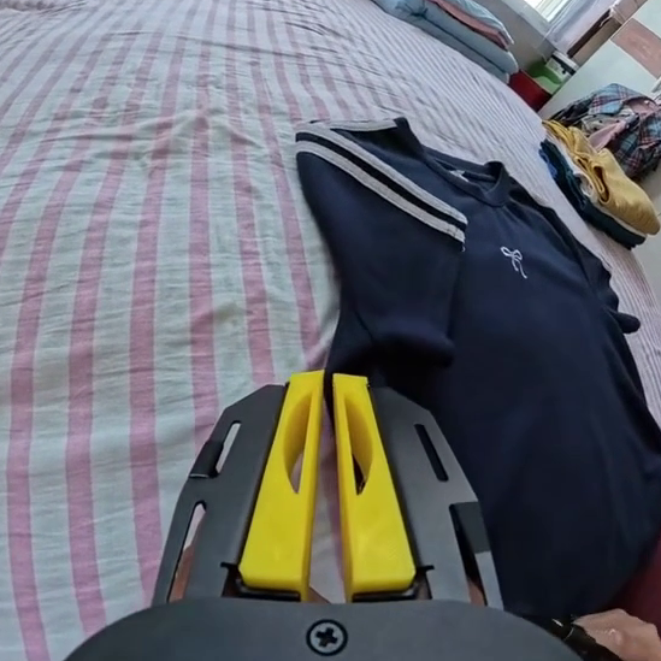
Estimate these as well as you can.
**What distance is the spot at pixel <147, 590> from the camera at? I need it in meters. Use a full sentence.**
The estimated depth of the spot at pixel <147, 590> from the camera is 0.161 m.

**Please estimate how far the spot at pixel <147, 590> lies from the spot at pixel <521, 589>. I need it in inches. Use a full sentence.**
The segment joining the spot at pixel <147, 590> and the spot at pixel <521, 589> has a length of 14.4 in.

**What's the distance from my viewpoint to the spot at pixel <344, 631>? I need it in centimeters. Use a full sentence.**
The camera is separated from the spot at pixel <344, 631> by 4.3 cm.

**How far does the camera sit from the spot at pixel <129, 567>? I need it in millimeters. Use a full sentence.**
The range from the camera to the spot at pixel <129, 567> is 164 mm.

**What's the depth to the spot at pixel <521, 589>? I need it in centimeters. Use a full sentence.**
In camera coordinates, the spot at pixel <521, 589> has a depth of 26.3 cm.

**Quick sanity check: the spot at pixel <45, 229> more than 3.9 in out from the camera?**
Yes

